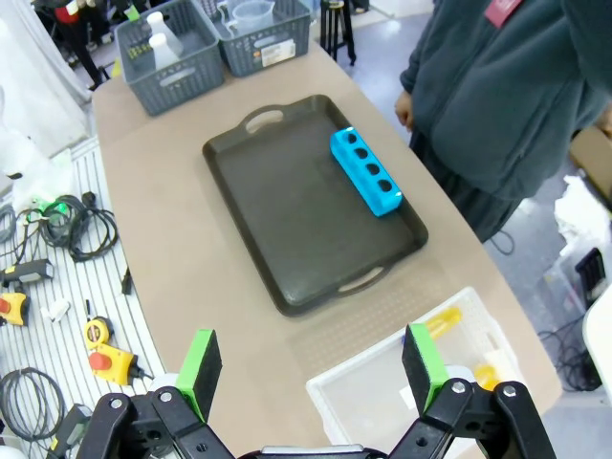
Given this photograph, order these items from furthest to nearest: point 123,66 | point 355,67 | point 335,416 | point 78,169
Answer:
1. point 355,67
2. point 78,169
3. point 123,66
4. point 335,416

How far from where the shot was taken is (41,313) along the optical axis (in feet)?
2.10

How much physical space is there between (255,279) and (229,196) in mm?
166

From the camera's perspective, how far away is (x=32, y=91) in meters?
1.31

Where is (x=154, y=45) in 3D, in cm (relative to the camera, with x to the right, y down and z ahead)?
(-34.1, -42.8, 64.5)

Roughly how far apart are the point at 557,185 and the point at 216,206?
1929 millimetres

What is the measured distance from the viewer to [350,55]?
6.282ft

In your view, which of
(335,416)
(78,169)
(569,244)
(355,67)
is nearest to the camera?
(335,416)

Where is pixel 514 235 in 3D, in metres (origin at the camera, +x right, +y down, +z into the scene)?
(1.057, -0.003, 1.545)

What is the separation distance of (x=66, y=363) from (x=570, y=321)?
2.04 meters

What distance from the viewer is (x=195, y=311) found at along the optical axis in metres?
0.56

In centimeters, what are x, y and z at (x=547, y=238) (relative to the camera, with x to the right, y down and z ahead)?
(127.2, 1.2, 152.8)

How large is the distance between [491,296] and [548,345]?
1.18 meters

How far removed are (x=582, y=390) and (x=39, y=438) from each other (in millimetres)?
2139

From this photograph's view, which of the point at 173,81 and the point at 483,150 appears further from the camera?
the point at 173,81

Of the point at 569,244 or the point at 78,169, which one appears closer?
the point at 78,169

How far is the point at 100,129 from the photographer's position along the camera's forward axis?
2.411 feet

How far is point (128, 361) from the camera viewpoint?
62.1 centimetres

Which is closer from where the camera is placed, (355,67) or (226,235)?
(226,235)

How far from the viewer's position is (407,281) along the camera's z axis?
22.44 inches

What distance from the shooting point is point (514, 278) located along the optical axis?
4.800ft

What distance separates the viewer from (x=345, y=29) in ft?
5.49

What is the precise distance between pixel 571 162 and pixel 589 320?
1.74 m
